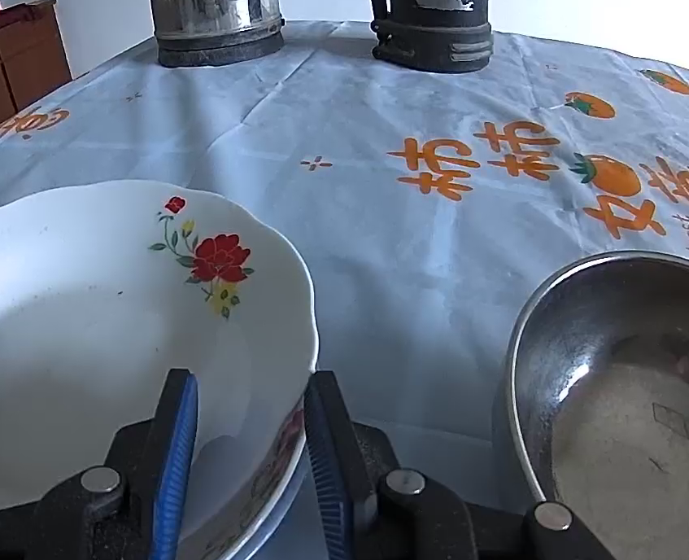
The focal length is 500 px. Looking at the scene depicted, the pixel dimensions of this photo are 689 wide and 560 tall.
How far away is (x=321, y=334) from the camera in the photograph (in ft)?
0.69

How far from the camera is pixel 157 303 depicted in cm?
18.0

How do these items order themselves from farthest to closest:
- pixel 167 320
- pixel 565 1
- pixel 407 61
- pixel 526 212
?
1. pixel 565 1
2. pixel 407 61
3. pixel 526 212
4. pixel 167 320

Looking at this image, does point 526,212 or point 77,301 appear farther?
point 526,212

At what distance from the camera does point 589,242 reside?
0.849ft

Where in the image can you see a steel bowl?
[672,444]

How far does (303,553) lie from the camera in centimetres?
13.7

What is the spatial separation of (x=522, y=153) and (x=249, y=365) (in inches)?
10.65

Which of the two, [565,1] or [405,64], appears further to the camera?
[565,1]

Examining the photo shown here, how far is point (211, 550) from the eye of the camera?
0.330 feet

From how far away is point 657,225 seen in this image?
0.896 ft

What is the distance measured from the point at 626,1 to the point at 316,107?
1.63 meters

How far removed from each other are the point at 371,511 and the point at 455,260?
18.3 cm

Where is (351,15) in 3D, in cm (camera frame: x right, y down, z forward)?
(5.9, -95.8, 165.6)

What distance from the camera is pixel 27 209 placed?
17.8 centimetres

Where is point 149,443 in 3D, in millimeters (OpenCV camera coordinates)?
(-36, 31, 86)

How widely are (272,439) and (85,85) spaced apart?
0.54 metres

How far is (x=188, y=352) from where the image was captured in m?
0.17
